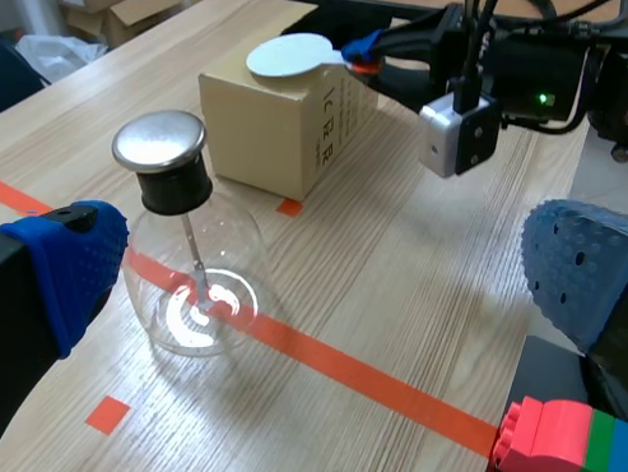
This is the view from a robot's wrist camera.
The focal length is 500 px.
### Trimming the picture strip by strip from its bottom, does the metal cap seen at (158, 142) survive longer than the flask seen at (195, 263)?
yes

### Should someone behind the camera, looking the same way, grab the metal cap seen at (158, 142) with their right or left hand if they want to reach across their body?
right

